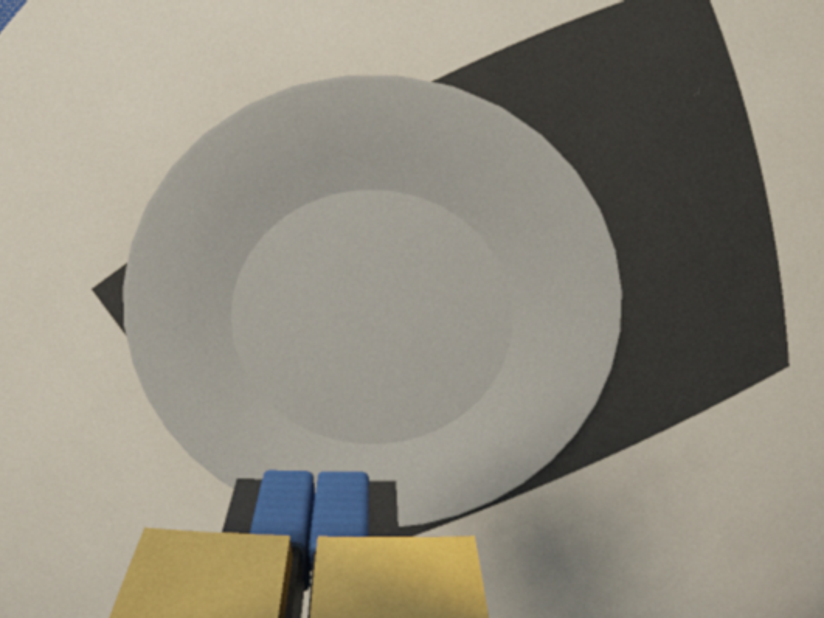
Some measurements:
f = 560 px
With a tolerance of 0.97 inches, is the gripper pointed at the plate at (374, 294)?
no

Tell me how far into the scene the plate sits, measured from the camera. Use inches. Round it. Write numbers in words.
eleven inches

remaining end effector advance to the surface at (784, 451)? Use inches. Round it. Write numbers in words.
eight inches

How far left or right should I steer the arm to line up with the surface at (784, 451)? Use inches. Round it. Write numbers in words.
thirteen inches right

